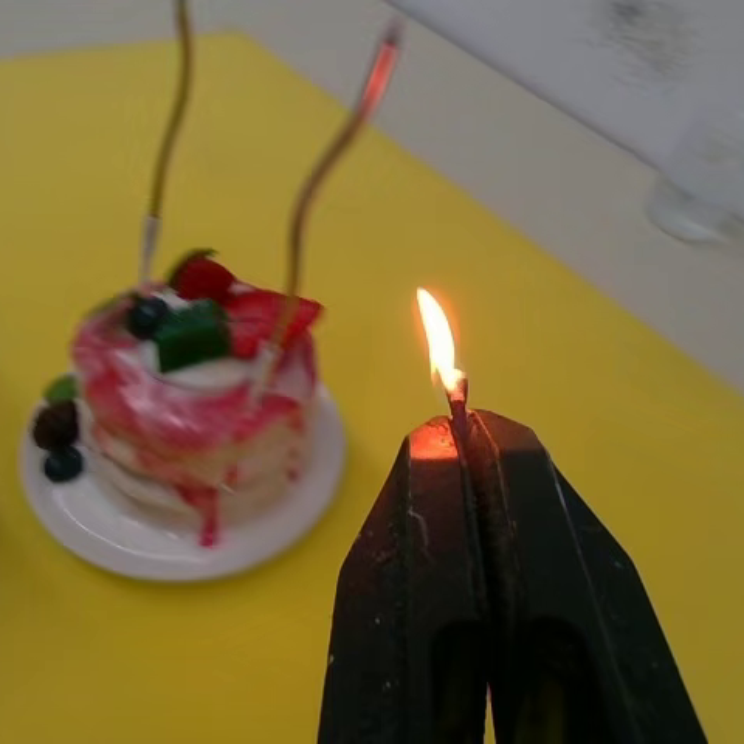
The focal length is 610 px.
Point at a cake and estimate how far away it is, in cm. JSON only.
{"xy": [179, 430], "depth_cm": 18.7}
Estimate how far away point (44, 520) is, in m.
0.208
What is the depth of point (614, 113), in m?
0.670
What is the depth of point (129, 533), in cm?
21.1
